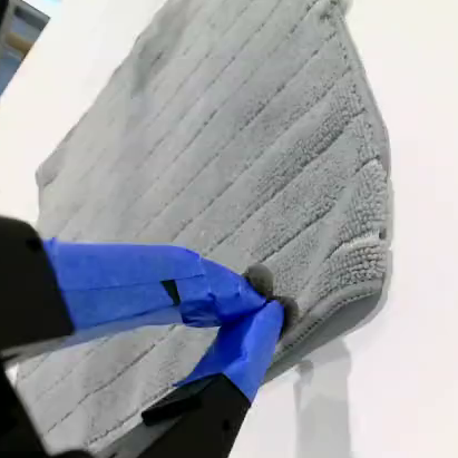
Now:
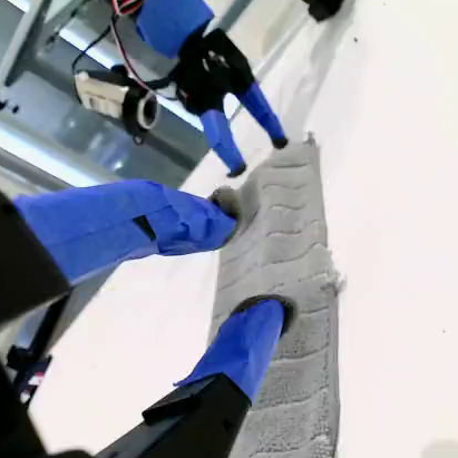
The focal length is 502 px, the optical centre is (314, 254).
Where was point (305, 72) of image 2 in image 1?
out of view
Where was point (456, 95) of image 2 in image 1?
out of view
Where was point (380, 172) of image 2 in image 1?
out of view
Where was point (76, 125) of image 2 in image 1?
out of view
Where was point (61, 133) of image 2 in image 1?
out of view
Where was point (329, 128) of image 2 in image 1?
out of view
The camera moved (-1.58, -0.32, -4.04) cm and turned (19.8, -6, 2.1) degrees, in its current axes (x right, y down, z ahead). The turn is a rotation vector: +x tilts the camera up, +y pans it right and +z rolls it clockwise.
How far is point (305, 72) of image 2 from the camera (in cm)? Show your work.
Same point in image 1: out of view, so can't triangulate
Depth by eye ≈ 58.3 cm
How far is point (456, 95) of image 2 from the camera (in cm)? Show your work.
Same point in image 1: out of view, so can't triangulate
Depth by eye ≈ 30.3 cm
